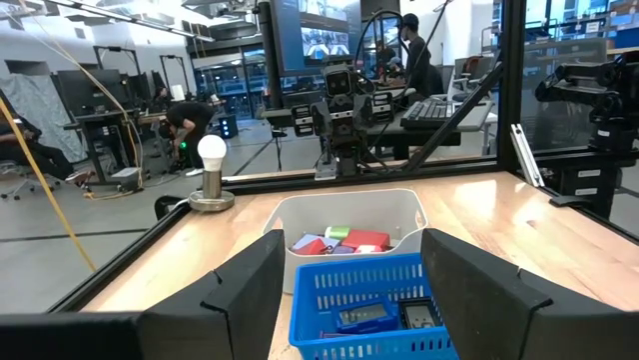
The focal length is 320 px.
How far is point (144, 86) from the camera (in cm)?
426.0
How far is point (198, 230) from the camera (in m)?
0.610
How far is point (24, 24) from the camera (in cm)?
391.5
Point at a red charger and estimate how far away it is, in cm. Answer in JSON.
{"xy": [360, 236], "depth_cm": 45.2}
